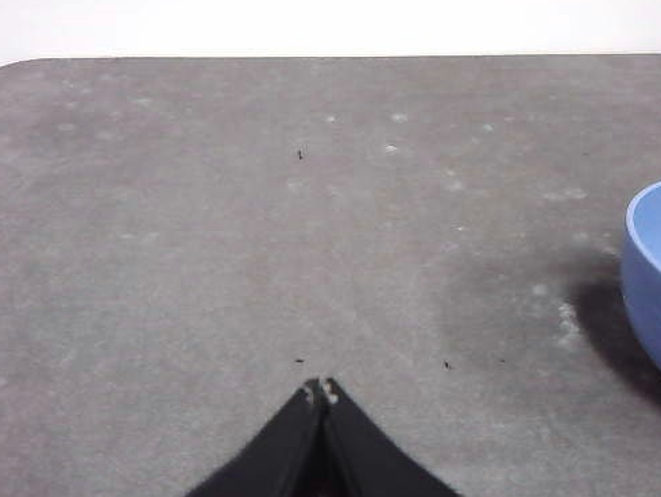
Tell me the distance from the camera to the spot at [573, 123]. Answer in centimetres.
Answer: 58.1
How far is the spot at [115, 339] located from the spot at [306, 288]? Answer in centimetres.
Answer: 10.9
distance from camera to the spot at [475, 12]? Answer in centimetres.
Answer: 75.5
